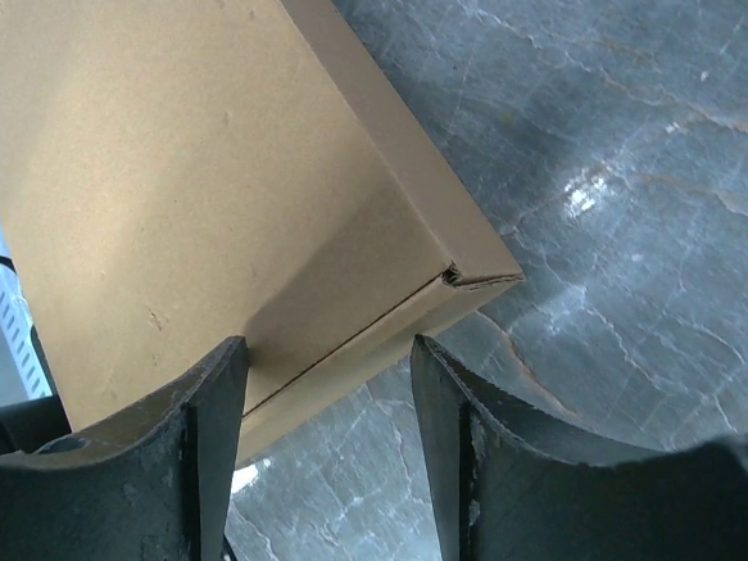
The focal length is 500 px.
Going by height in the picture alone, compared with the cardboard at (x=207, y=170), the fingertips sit lower.
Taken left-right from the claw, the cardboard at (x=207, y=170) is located 1.5 inches to the left.
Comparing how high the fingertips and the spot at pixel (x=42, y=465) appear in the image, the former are higher.
